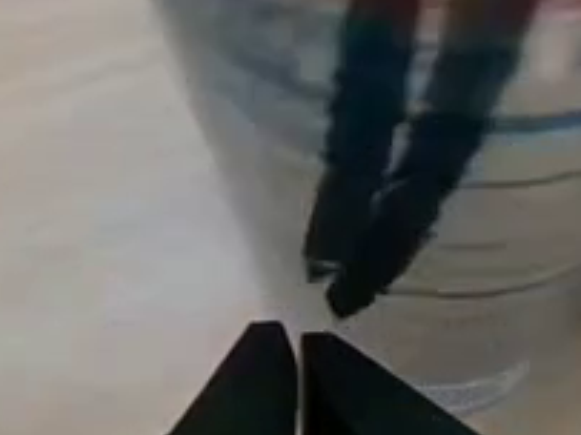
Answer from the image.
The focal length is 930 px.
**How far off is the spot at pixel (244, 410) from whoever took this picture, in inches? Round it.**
3 inches

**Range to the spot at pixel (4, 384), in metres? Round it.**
0.17 metres

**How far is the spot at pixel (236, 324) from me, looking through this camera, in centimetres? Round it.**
17 centimetres

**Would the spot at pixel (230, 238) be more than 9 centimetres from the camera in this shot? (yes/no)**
Yes

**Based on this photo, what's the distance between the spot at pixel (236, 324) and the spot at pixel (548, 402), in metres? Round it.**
0.05 metres

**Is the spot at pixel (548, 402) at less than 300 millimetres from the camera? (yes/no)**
Yes

